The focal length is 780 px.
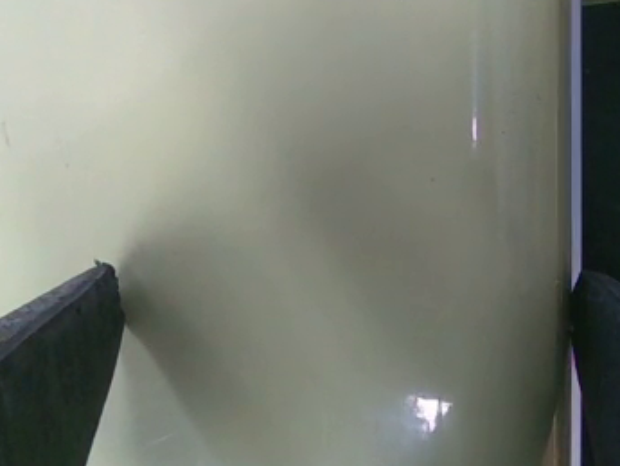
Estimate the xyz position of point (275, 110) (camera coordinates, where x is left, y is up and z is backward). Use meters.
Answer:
(0.006, 0.022, -0.141)

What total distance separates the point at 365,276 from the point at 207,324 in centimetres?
3.2

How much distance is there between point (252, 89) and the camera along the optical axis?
14.3 cm

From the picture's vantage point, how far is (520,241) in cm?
12.9

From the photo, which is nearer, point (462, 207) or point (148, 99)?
point (462, 207)

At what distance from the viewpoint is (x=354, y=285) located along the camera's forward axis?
0.448ft

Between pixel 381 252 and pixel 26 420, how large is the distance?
0.061 meters

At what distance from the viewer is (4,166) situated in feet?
0.543

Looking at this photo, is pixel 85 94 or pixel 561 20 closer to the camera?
pixel 561 20

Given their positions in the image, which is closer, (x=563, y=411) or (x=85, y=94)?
(x=563, y=411)

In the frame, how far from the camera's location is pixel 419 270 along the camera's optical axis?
132 mm

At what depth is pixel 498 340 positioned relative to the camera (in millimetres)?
130

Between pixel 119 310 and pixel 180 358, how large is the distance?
0.048 ft

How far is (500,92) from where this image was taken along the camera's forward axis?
0.418 feet

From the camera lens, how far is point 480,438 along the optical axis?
13.1 centimetres

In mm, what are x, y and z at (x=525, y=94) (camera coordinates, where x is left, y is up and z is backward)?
(-36, 23, -127)

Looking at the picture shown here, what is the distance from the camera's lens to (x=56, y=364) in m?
0.119

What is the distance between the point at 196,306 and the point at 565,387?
0.223 feet

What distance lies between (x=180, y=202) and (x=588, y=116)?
180 mm

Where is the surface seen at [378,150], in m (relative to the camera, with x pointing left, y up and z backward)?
(-0.012, 0.014, -0.134)

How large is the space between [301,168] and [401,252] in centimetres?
2.4
